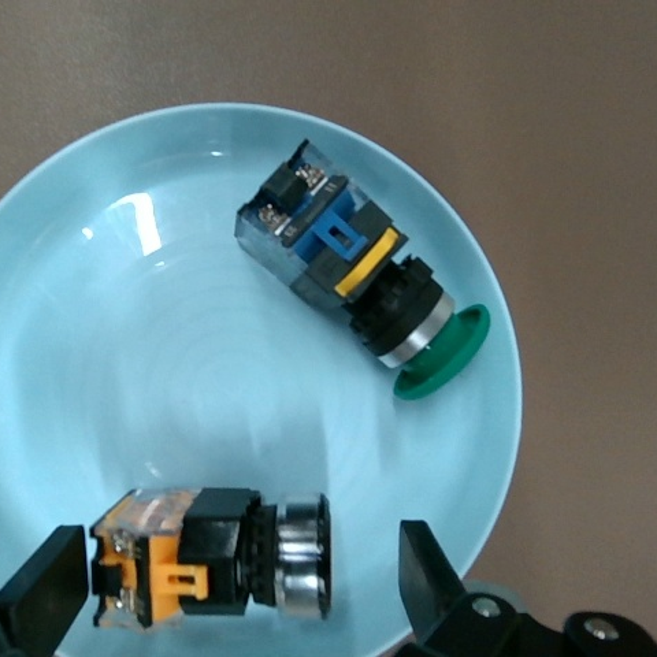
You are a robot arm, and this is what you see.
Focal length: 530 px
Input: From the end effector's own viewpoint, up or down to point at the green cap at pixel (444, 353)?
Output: Up.
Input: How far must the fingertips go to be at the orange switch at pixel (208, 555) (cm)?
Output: About 2.0 cm.
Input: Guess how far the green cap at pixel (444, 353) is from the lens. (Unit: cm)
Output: About 15.7 cm.
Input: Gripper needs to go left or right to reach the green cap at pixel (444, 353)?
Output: Right.
